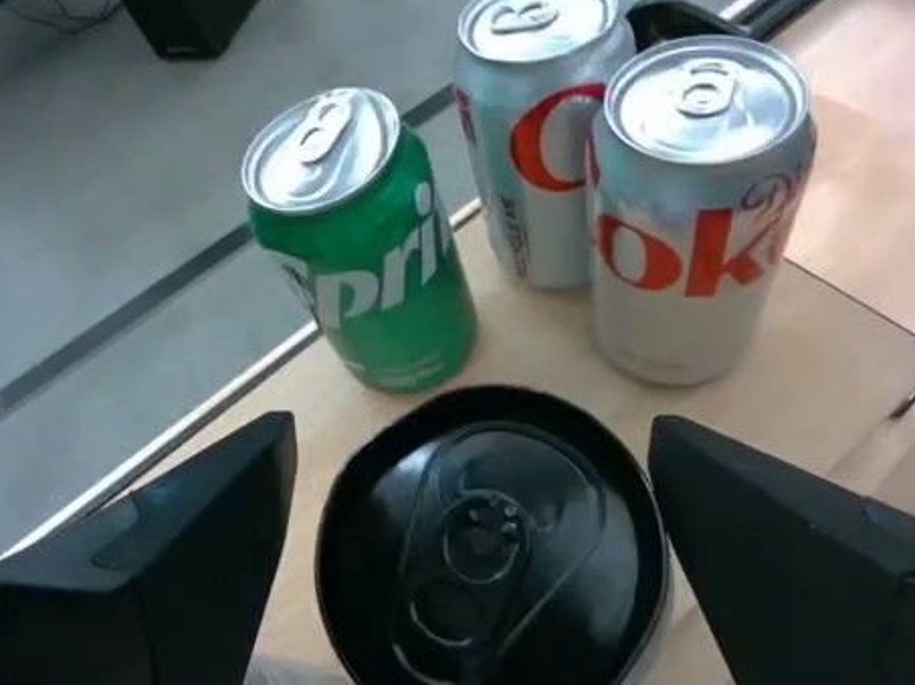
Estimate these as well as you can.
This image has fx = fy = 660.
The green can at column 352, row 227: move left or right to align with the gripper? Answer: right
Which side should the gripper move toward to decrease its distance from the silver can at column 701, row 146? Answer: right
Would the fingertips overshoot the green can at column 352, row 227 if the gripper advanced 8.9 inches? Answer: yes
